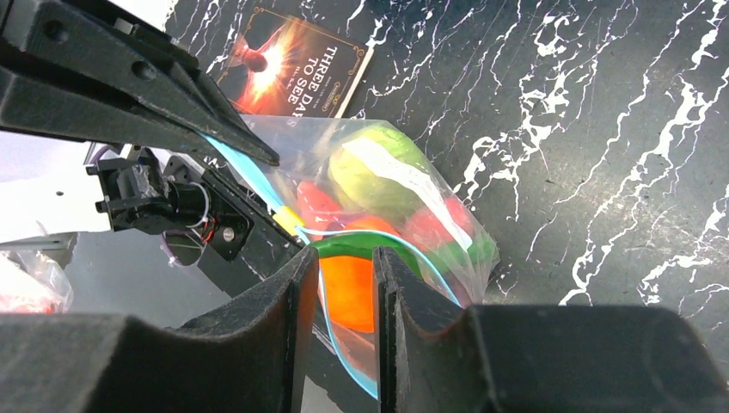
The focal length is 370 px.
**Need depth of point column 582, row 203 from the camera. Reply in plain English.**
Point column 582, row 203 appears at a camera distance of 34.2 cm.

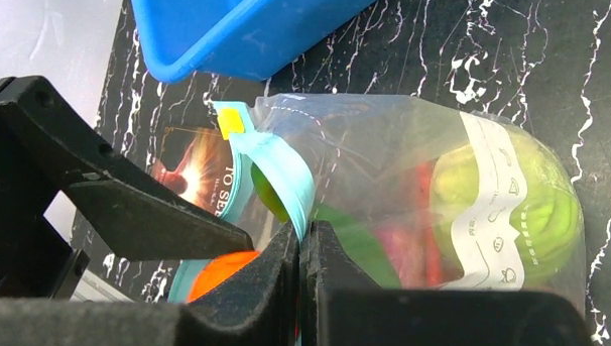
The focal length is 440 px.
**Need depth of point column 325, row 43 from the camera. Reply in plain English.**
Point column 325, row 43 appears at a camera distance of 45.7 cm.

